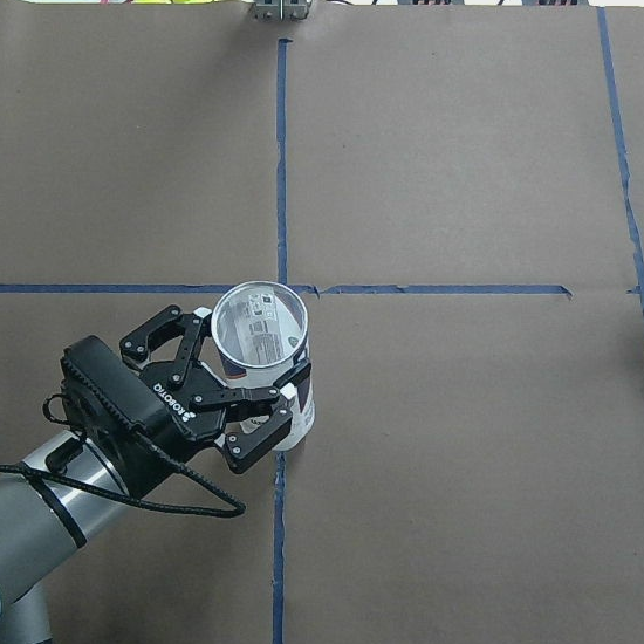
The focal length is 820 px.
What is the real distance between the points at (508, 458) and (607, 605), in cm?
16.7
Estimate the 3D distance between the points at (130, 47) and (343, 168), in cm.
31.7
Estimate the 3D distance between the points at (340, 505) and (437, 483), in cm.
10.0
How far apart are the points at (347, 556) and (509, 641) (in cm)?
17.0
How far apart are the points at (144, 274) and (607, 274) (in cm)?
51.0
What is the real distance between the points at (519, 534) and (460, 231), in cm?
34.6
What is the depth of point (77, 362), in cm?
53.9
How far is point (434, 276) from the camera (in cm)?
90.2
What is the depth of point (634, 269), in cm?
90.7
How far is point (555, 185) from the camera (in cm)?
94.3
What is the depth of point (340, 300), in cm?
89.4
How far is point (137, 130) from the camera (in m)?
0.972
